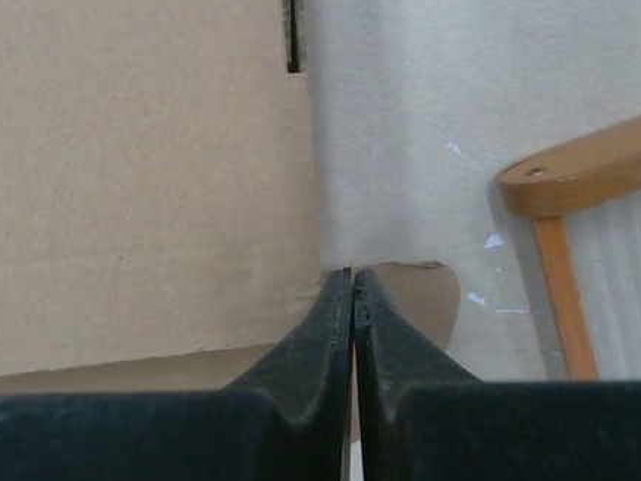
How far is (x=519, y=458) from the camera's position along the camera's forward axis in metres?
0.031

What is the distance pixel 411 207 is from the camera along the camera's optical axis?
7.75 inches

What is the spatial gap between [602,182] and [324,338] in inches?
4.26

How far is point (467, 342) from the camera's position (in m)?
0.211

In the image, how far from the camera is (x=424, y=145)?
7.58 inches

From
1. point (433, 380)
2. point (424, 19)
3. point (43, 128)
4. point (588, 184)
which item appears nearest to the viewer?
point (433, 380)

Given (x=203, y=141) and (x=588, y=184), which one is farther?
(x=588, y=184)

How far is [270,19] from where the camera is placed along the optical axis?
0.128 m

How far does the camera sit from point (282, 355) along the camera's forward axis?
91 mm

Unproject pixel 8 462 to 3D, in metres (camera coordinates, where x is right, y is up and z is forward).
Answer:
(-0.017, -0.012, 0.033)

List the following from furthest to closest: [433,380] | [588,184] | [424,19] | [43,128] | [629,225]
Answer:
1. [629,225]
2. [424,19]
3. [588,184]
4. [43,128]
5. [433,380]

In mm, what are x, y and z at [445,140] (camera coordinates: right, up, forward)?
(42, 34, 193)

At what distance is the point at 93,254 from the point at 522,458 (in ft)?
0.370

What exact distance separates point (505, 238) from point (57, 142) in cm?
14.7

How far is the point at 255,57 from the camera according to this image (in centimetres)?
12.8

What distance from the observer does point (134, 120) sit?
12.6 cm

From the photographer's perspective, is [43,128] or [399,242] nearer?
[43,128]

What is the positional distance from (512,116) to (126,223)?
0.134 meters

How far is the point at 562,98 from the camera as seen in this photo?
0.641 ft

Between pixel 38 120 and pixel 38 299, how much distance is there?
38 mm

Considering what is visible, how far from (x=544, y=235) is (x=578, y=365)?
0.048 m

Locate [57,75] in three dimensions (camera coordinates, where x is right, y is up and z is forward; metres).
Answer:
(-0.056, 0.035, 0.123)

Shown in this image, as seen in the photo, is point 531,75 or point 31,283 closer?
point 31,283
